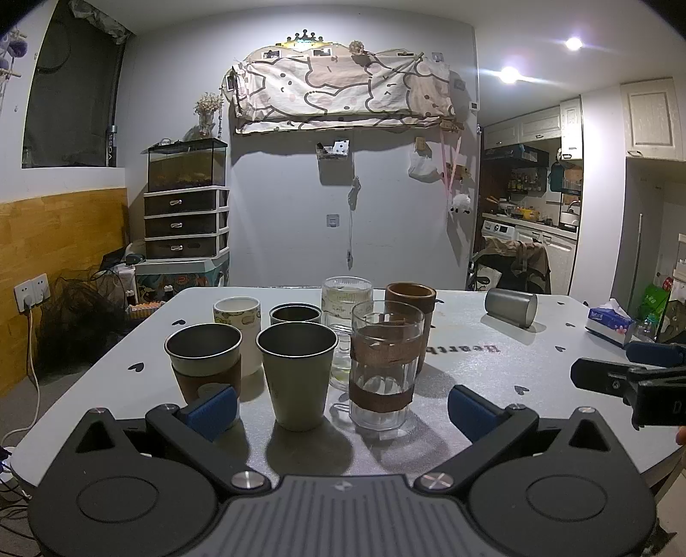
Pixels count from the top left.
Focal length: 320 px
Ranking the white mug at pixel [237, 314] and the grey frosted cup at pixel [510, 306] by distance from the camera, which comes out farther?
The grey frosted cup
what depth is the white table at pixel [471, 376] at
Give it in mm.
Around 449 millimeters
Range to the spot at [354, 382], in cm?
Around 33.5 centimeters
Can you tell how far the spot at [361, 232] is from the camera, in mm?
Around 1376 millimeters
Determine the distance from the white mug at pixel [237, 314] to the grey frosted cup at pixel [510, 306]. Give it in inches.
Around 21.8 inches
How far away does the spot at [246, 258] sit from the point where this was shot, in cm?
Around 139.2 centimeters
